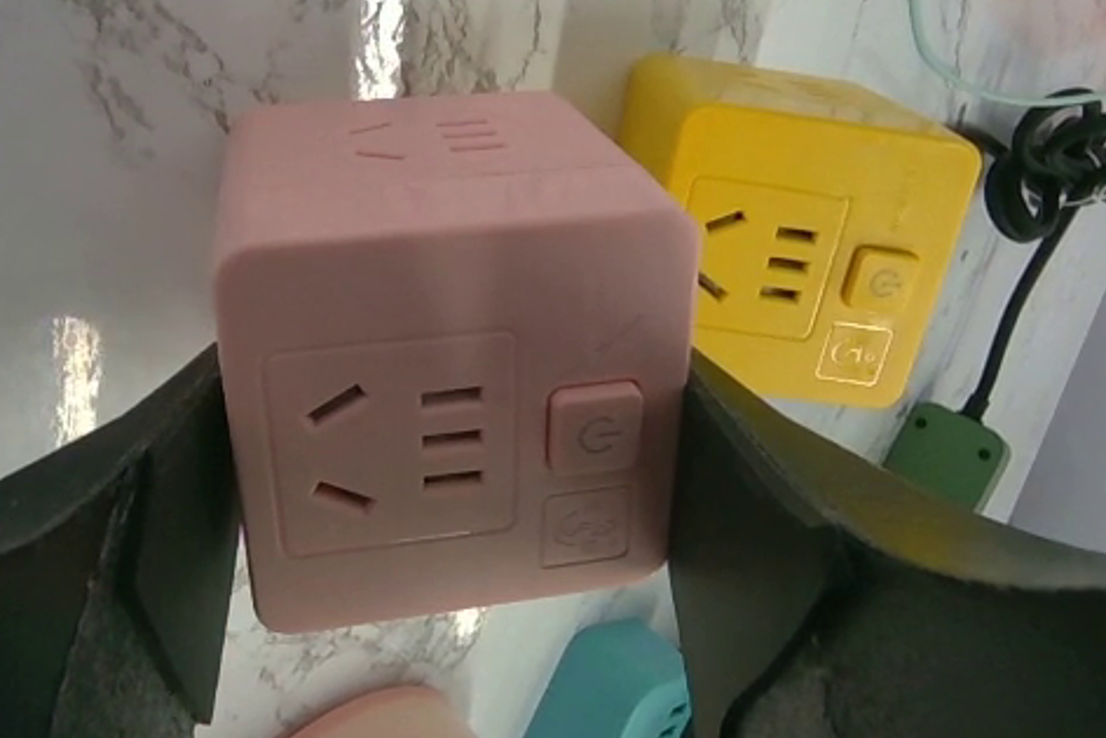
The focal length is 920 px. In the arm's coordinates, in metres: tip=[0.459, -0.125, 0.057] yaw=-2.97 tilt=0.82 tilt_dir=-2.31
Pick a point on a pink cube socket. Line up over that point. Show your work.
Pink cube socket: pixel (444, 383)
Where the gripper would land: (457, 357)
Gap right in the picture: about -0.024 m
Gap up in the picture: about 0.018 m, after correcting for the viewing angle (in raw pixels, the point is below the landing spot)
Picture right, in the arm's axes = (cos(yaw), sin(yaw)) = (cos(-2.97), sin(-2.97)) = (-0.985, -0.171)
Picture up, in the arm's axes = (-sin(yaw), cos(yaw)) = (0.171, -0.985)
Move = gap right * picture right + gap up * picture up = -0.024 * (-0.985, -0.171) + 0.018 * (0.171, -0.985) = (0.027, -0.014) m
New position = tip + move = (0.459, -0.125) + (0.027, -0.014) = (0.486, -0.139) m
Length of the move = sqrt(0.027^2 + (-0.014)^2) = 0.030 m
Lined up to begin with (within 0.02 m)? 0.030 >= 0.02, so no
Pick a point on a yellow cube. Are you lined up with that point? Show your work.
Yellow cube: pixel (807, 228)
Where the gripper would land: (457, 357)
Gap right in the picture: about 0.073 m
Gap up in the picture: about 0.008 m
Picture right, in the arm's axes = (cos(yaw), sin(yaw)) = (cos(-2.97), sin(-2.97)) = (-0.985, -0.171)
Picture up, in the arm's axes = (-sin(yaw), cos(yaw)) = (0.171, -0.985)
Move = gap right * picture right + gap up * picture up = 0.073 * (-0.985, -0.171) + 0.008 * (0.171, -0.985) = (-0.071, -0.020) m
New position = tip + move = (0.459, -0.125) + (-0.071, -0.020) = (0.388, -0.145) m
Length of the move = sqrt((-0.071)^2 + (-0.020)^2) = 0.074 m
Lined up (within 0.02 m)? 0.074 >= 0.02, so no
